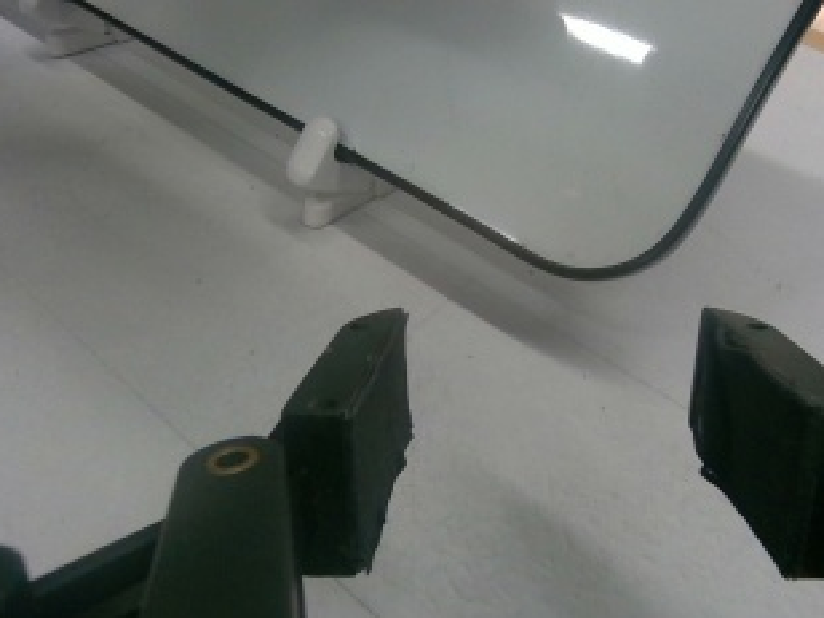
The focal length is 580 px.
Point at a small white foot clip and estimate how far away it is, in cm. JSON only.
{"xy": [335, 183], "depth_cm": 18.9}
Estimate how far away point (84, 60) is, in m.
0.257
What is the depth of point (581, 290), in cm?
19.2
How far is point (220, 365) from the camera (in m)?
0.159
